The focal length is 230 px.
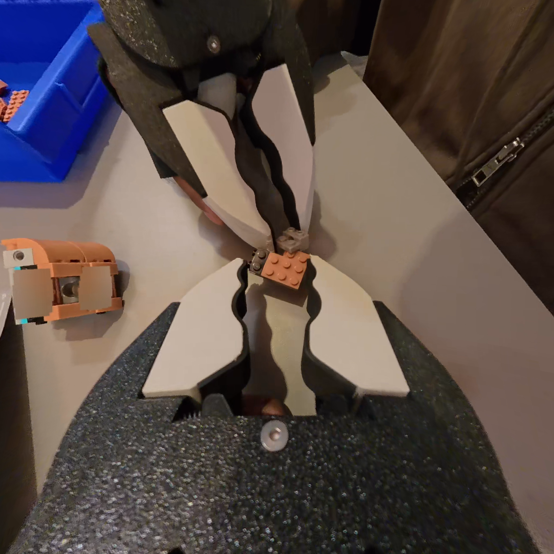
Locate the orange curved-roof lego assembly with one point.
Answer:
(60, 284)

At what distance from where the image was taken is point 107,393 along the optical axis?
0.062 m

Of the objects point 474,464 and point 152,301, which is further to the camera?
point 152,301

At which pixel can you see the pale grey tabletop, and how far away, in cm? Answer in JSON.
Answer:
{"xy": [389, 239], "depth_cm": 17.9}

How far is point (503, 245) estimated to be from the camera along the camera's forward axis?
17.2 cm

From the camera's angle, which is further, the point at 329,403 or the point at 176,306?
the point at 176,306

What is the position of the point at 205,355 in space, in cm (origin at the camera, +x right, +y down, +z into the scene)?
(-2.2, 2.4, 7.2)

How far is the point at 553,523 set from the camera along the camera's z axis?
115 millimetres

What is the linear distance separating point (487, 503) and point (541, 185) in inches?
7.19

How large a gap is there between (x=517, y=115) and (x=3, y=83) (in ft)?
1.564

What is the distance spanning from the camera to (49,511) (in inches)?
1.69

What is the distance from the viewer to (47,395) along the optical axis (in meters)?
0.144

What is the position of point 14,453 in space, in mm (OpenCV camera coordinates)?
(-149, 101, 132)

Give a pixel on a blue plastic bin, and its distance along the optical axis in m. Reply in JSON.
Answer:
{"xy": [45, 99], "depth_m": 0.176}

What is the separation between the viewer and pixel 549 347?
0.146m

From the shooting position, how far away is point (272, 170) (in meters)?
0.144

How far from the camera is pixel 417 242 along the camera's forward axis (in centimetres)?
17.8

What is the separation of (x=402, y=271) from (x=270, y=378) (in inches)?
4.70

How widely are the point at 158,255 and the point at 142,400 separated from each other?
5.57 inches

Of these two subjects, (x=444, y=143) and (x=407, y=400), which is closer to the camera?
(x=407, y=400)
